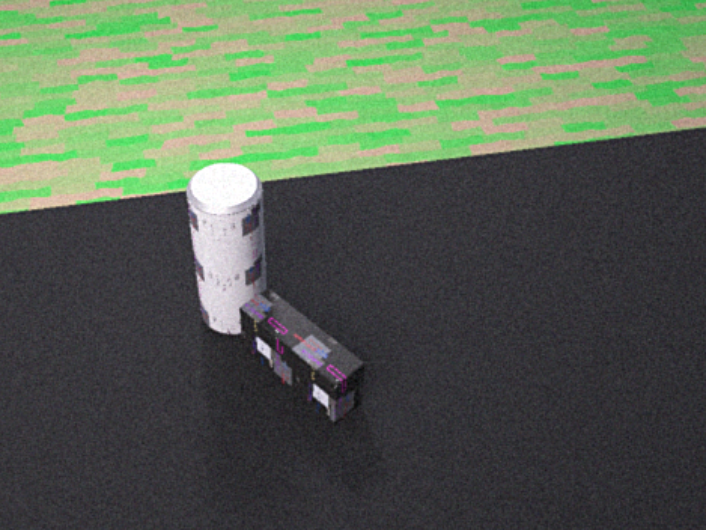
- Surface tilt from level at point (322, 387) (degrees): 90
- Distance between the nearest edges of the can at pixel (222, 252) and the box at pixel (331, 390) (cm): 0.7
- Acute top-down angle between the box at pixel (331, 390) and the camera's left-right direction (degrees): 44
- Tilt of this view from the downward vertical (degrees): 45
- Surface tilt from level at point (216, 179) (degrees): 0
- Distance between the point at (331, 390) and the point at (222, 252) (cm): 12.6
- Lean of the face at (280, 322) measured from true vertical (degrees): 90
